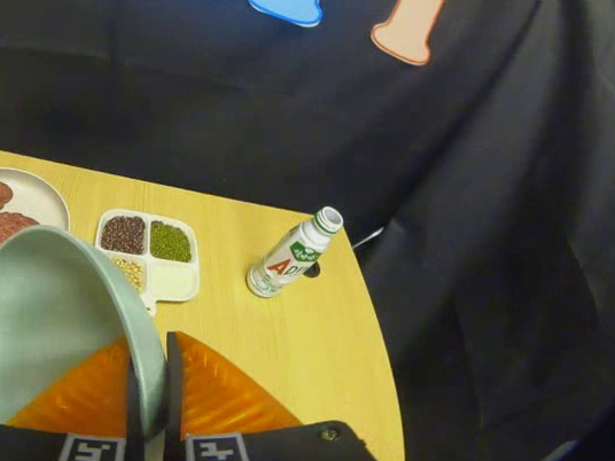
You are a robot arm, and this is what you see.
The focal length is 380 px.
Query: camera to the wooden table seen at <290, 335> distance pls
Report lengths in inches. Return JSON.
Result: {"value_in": 22}
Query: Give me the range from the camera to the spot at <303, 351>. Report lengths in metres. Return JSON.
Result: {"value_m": 0.56}
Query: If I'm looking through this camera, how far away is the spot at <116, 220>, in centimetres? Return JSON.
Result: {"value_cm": 50}
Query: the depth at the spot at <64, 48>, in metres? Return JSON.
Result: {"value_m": 0.43}
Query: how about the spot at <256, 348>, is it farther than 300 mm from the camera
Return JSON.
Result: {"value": true}
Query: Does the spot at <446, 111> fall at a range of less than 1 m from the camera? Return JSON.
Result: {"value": true}
